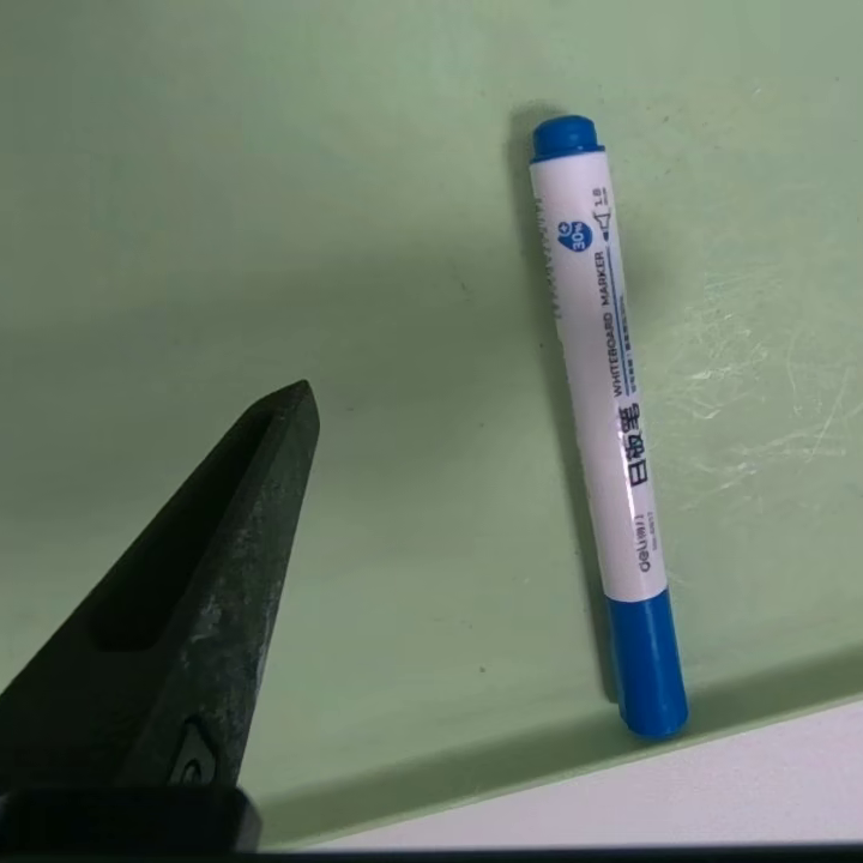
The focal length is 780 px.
Question: Along the viewing direction, how far away is the marker?
Options: 65.5 cm | 15.5 cm | 31.8 cm | 7.5 cm
Answer: 15.5 cm

Question: How wide does the hand have to open to take the marker?
Answer: 1.5 cm

